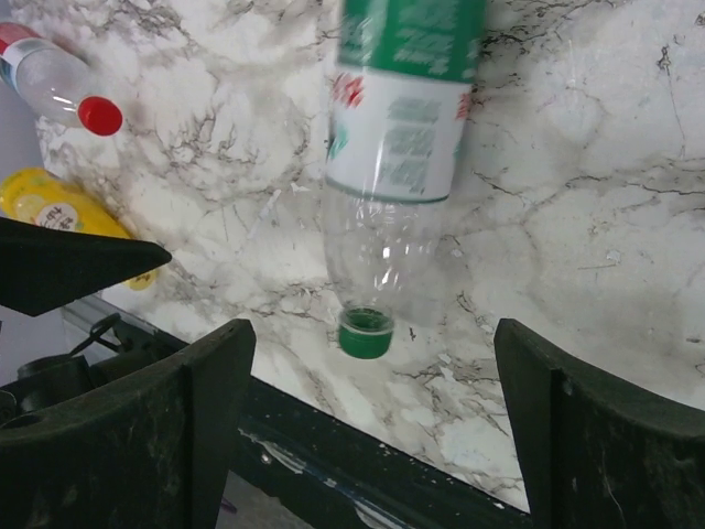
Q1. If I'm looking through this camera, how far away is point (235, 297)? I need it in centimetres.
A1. Roughly 42.8 centimetres from the viewpoint.

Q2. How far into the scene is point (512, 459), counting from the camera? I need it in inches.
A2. I'd estimate 10.7 inches.

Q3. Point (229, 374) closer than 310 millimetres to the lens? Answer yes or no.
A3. Yes.

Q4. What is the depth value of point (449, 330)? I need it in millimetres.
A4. It's about 281 millimetres away.

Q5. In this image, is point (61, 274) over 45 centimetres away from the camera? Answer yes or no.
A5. No.

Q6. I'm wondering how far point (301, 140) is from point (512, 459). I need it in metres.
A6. About 0.242 metres, straight-line.

